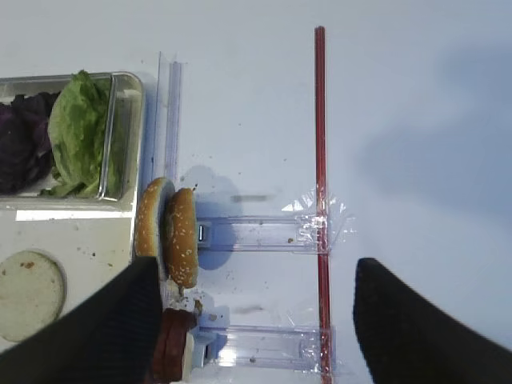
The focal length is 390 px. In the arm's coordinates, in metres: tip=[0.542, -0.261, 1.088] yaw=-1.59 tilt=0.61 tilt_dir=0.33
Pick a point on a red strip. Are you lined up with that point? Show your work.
Red strip: at (324, 296)
Going straight down, the gripper lands at: (319, 265)
Offset right in the picture ≈ 0.005 m
Offset up in the picture ≈ -0.029 m
Picture right, in the arm's axes = (cos(yaw), sin(yaw)) = (cos(-1.59), sin(-1.59)) = (-0.019, -1.000)
Picture up, in the arm's axes = (-sin(yaw), cos(yaw)) = (1.000, -0.019)
Move = offset right × picture right + offset up × picture up = 0.005 × (-0.019, -1.000) + (-0.029) × (1.000, -0.019) = (-0.029, -0.004) m
Target = tip + move = (0.542, -0.261) + (-0.029, -0.004) = (0.513, -0.265) m
Distance to move = √((-0.029)² + (-0.004)²) = 0.029 m
Lined up (within 0.02 m)? 0.029 ≥ 0.02, so no
